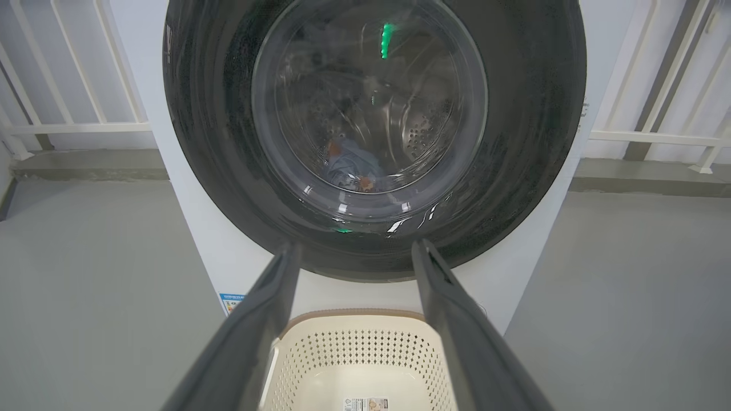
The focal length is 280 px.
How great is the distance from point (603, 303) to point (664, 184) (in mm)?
910

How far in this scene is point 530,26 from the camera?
256mm

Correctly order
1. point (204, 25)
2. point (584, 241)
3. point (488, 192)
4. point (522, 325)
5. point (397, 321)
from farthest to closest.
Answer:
point (584, 241)
point (522, 325)
point (397, 321)
point (488, 192)
point (204, 25)

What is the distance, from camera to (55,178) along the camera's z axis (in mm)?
1151

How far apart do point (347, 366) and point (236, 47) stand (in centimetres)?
54.5

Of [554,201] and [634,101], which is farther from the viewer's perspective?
[634,101]

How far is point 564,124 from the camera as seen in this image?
293mm

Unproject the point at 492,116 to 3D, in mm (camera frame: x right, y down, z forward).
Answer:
(149, -96, 319)

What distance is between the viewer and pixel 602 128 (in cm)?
115.9

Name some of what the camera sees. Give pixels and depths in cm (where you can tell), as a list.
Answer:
- clothes (351, 165)
- closed washing machine door (513, 143): 31.9 cm

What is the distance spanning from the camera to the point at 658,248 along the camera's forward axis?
825mm

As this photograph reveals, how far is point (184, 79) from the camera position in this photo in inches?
11.59

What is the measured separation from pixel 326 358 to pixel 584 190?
1.25m

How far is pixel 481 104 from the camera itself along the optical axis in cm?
33.5

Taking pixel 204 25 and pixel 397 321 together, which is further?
pixel 397 321

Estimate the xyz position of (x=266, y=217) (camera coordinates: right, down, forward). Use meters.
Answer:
(-0.139, 0.026, 0.394)

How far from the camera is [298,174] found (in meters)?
0.41

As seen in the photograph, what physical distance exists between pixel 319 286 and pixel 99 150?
137.2cm
